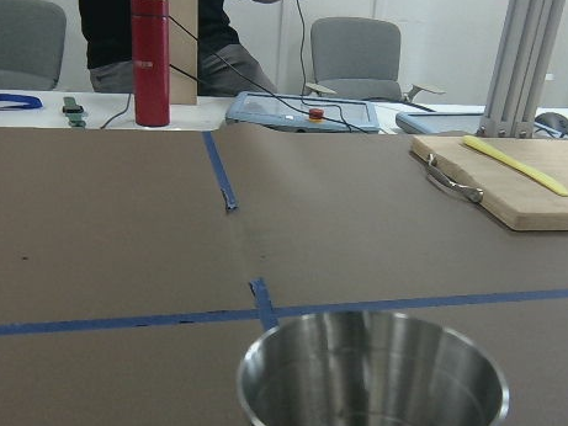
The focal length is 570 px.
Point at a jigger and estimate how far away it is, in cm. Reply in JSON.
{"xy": [373, 410], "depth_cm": 17.9}
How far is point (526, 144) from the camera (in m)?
0.686
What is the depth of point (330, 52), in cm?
235.9
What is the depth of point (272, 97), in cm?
123.7
